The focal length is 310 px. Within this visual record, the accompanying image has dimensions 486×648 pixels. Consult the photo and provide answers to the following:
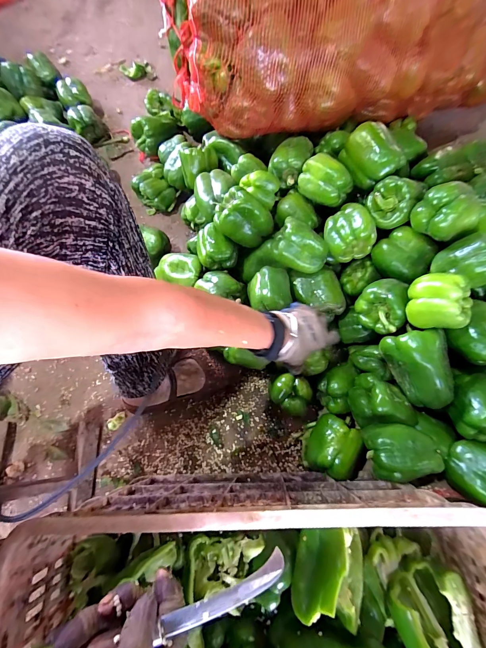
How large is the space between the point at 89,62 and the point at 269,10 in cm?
75.4

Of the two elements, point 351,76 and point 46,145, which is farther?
point 351,76

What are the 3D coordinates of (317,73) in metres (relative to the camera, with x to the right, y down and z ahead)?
(0.132, -0.443, 0.541)

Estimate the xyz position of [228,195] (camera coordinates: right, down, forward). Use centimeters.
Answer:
(-2.5, -23.0, 54.7)

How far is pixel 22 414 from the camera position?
0.640 metres

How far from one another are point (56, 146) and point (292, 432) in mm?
552

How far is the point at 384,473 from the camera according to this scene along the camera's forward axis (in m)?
0.434

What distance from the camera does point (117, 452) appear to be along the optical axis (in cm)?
60.6

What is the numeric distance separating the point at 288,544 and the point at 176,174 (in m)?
0.741

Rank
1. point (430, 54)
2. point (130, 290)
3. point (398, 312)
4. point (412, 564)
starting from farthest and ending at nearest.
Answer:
point (430, 54), point (398, 312), point (412, 564), point (130, 290)

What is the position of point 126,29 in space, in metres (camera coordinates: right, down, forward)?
(-0.372, -0.942, 0.978)

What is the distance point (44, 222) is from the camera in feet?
0.937

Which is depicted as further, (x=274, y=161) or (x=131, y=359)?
(x=274, y=161)

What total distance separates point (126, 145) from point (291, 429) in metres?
0.837

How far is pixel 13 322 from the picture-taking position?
0.557 feet

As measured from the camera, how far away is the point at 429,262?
0.494 meters

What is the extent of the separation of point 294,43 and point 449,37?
367 millimetres

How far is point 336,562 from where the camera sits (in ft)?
1.047

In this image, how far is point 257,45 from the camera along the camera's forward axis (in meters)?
0.490

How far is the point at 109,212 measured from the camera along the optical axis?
327mm

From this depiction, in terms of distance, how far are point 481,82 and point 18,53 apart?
4.704ft

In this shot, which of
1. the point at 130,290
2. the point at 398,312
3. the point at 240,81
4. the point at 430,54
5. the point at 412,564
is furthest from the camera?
the point at 430,54

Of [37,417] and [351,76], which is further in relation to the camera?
[37,417]
